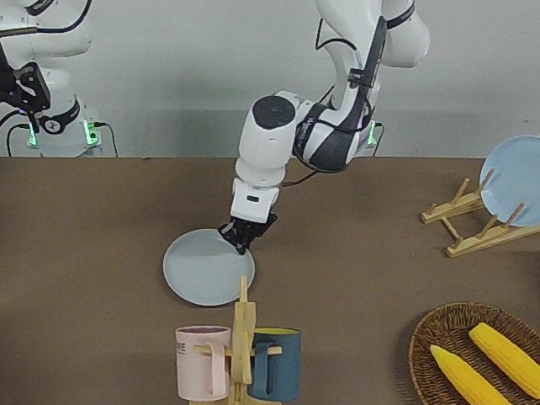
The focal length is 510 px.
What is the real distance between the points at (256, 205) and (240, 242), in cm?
16.9
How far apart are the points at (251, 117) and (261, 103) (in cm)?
2.8
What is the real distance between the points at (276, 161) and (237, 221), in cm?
17.6
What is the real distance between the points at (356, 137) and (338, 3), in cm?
21.1
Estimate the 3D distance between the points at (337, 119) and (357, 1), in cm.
18.0
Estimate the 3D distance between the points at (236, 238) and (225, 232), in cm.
5.5
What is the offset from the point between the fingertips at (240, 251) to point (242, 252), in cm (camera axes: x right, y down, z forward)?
0.3, 0.2, -1.5
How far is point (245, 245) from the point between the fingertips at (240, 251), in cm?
2.6
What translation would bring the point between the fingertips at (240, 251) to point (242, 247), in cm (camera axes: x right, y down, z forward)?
0.2, -0.9, -3.1
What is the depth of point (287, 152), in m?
0.843
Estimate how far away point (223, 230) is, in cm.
100.0
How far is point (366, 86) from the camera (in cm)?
83.8
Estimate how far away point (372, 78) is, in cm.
84.2
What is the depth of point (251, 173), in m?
0.872
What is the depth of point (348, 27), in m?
0.824
